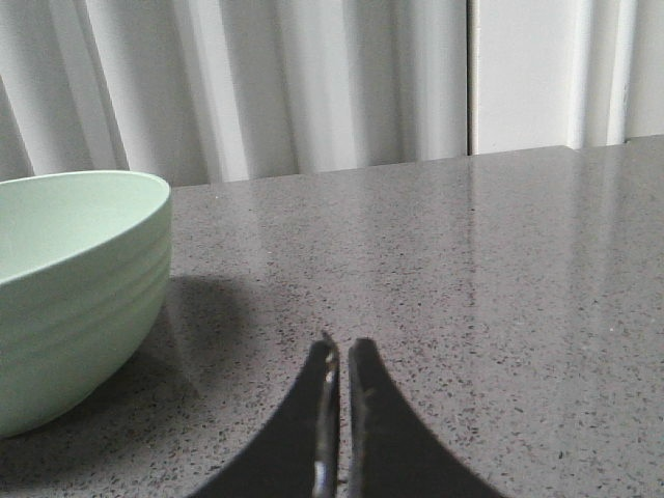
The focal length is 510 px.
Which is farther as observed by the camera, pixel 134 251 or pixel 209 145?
pixel 209 145

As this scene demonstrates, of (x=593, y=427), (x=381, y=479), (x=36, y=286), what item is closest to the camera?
(x=381, y=479)

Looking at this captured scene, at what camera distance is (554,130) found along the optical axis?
2.097ft

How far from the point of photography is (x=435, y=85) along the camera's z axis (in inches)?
25.19

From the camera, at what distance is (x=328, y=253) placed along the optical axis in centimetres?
41.7

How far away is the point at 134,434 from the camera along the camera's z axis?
0.244m

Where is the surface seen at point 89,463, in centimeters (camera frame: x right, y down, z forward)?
(-11.0, 10.1, 23.0)

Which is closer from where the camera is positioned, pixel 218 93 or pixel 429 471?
pixel 429 471

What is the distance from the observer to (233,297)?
1.196 feet

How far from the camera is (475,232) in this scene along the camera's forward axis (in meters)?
0.426

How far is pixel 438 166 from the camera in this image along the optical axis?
630 mm

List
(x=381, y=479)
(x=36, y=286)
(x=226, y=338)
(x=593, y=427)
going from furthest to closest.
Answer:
(x=226, y=338)
(x=593, y=427)
(x=36, y=286)
(x=381, y=479)

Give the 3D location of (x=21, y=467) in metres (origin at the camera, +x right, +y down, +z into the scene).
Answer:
(-0.142, 0.104, 0.231)

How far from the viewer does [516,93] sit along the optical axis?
24.71 inches

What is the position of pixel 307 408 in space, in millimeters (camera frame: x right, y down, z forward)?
(-5, 28, 84)

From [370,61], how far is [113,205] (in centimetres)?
40.5

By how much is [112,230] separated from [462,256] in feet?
0.820

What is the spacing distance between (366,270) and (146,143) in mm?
426

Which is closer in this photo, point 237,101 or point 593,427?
point 593,427

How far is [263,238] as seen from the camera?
0.466 metres

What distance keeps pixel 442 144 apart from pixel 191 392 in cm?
49.8

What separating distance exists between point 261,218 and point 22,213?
221 millimetres

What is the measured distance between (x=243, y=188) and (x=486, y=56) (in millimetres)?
335
